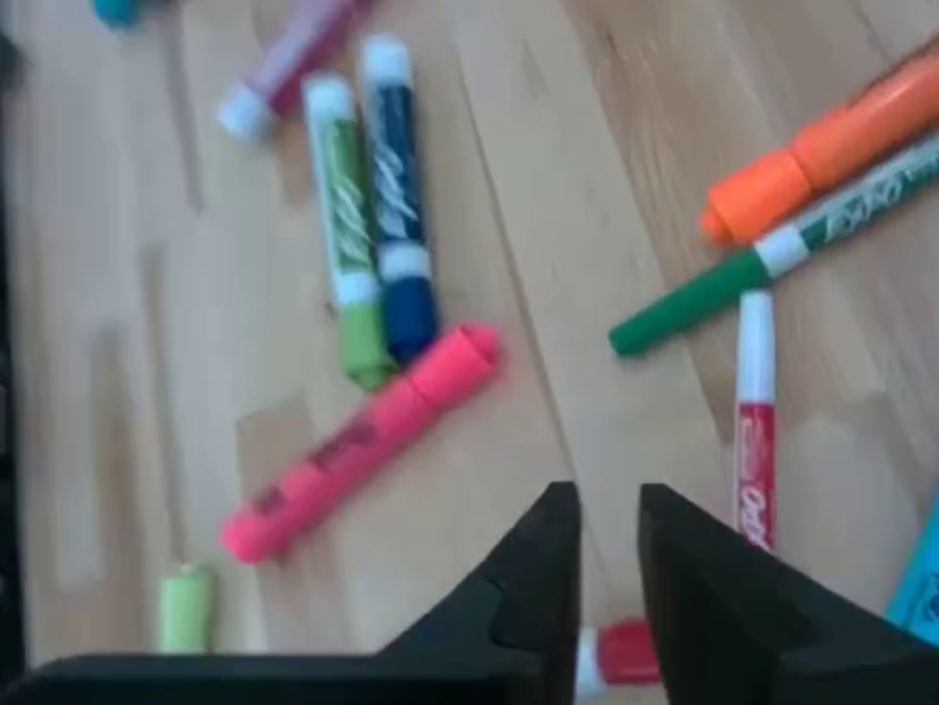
(1) How far off is the thin green marker seen at (328, 96) from whoever took this picture, in cm? Round it.
Solution: 26
(2) the red marker seen at (450, 373) how wide
(Unit: cm) Round it.
Solution: 2
(3) How long would a straight line from the thin green marker seen at (328, 96) to the red marker seen at (450, 373) be, in cm? Round it.
Solution: 12
